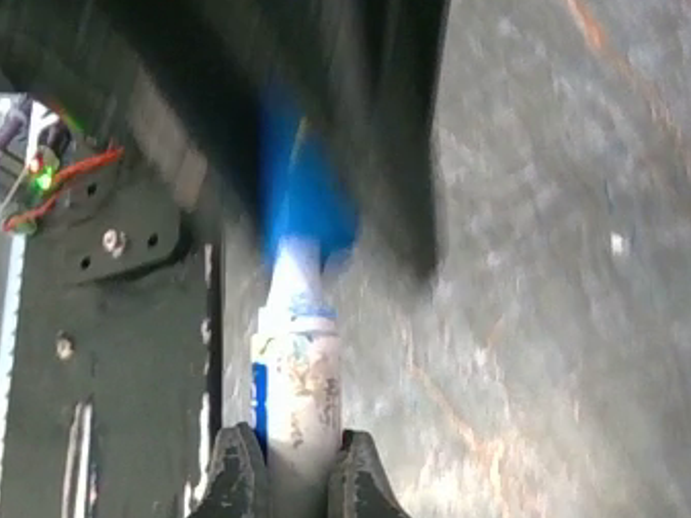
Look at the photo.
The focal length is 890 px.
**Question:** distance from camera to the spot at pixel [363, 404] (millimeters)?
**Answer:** Depth: 320 mm.

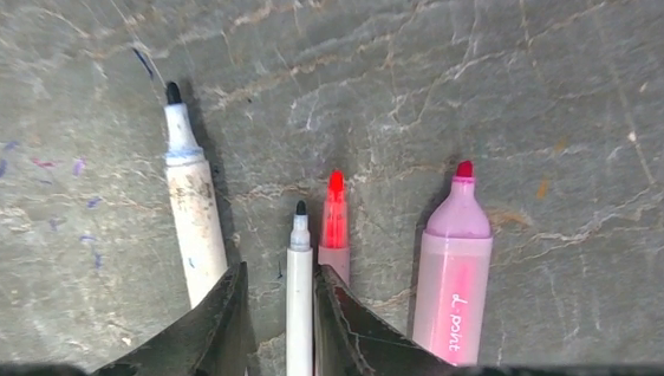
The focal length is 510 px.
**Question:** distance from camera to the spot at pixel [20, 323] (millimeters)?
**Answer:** Depth: 178 mm.

